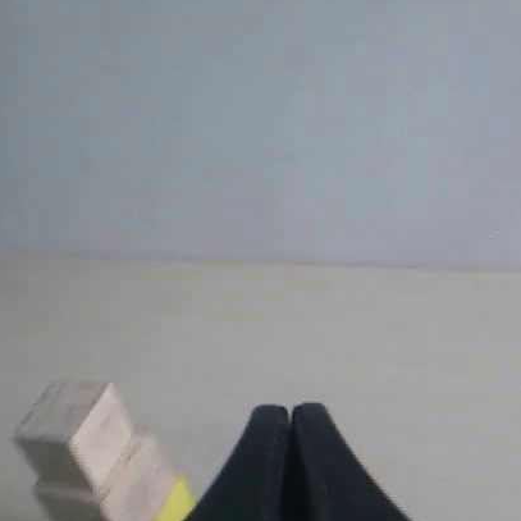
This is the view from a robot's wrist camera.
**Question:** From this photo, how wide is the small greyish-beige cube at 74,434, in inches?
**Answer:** 2.2in

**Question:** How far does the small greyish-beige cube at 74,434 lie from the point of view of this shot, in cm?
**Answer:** 32.7cm

